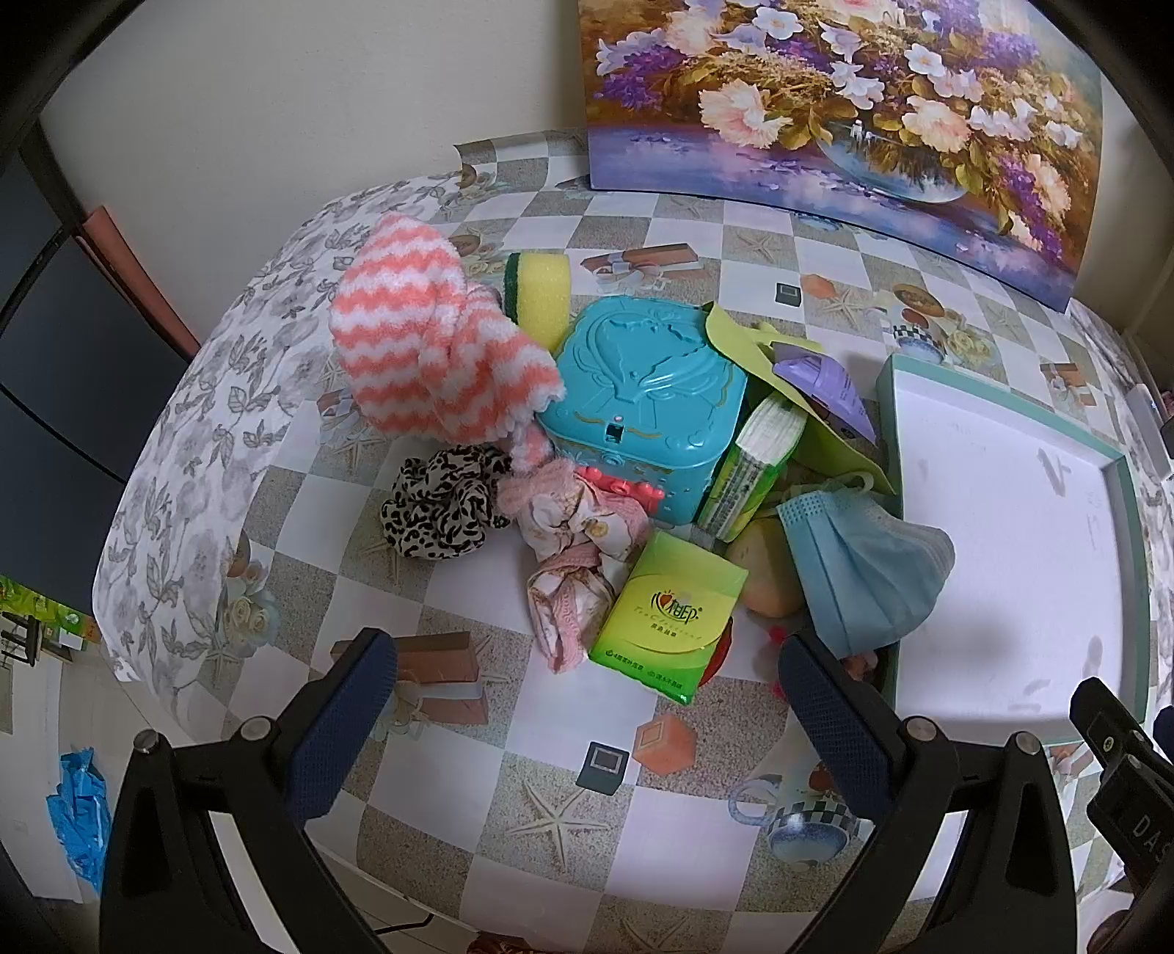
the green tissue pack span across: 45 millimetres
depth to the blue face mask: 164 millimetres
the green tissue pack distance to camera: 176 millimetres
